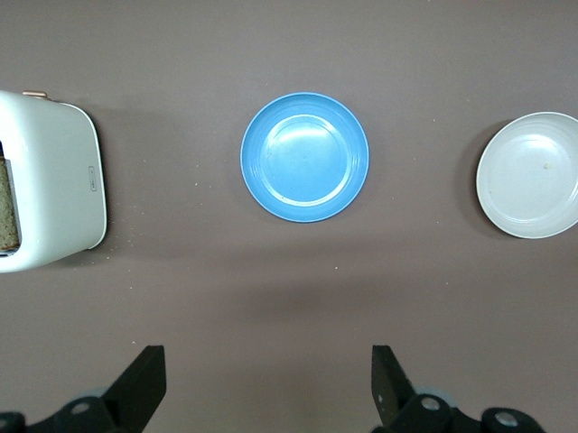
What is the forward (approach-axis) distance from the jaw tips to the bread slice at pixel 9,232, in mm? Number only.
258
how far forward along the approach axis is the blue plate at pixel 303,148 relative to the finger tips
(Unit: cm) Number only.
40.6
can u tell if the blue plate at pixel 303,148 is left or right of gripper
right
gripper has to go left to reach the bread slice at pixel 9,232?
Yep
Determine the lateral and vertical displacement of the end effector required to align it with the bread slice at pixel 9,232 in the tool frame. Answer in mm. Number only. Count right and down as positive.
[-332, -25]
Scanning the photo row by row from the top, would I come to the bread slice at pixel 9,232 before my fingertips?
Yep
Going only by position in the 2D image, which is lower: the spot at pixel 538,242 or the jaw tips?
The jaw tips
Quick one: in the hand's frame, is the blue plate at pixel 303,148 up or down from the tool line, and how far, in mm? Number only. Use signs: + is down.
-142
